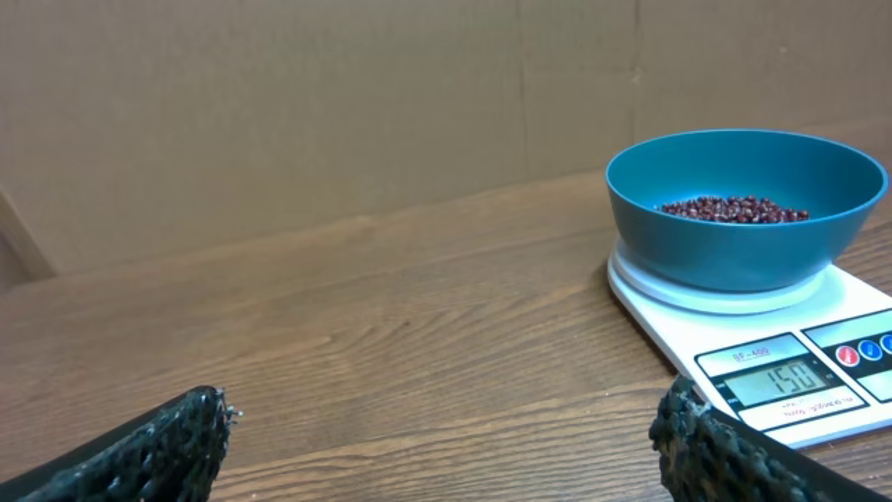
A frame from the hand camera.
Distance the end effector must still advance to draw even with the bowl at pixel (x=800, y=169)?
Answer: Counting only the direction the gripper points, the bowl at pixel (x=800, y=169) is ahead of the jaw tips by 27cm.
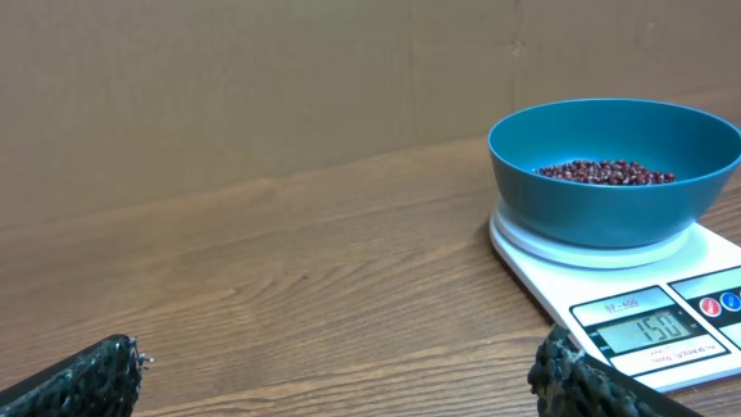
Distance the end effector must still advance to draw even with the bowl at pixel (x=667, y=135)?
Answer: Counting only the direction the gripper points, the bowl at pixel (x=667, y=135) is ahead of the jaw tips by 27cm.
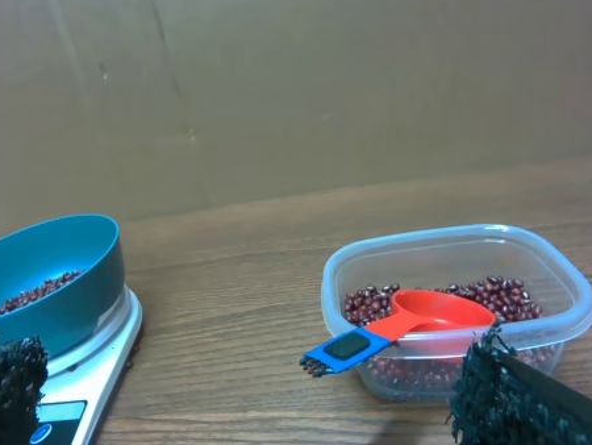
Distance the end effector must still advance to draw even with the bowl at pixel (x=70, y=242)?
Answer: Counting only the direction the gripper points, the bowl at pixel (x=70, y=242) is ahead of the jaw tips by 32cm.
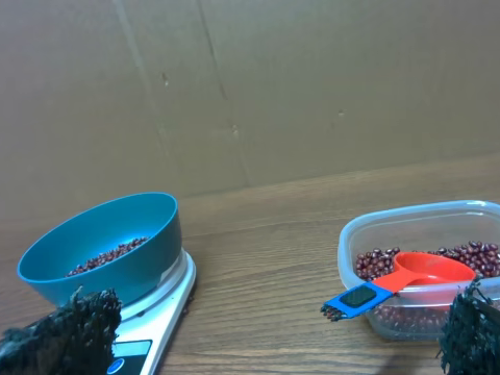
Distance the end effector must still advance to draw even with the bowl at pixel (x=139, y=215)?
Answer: Counting only the direction the gripper points, the bowl at pixel (x=139, y=215) is ahead of the jaw tips by 32cm.
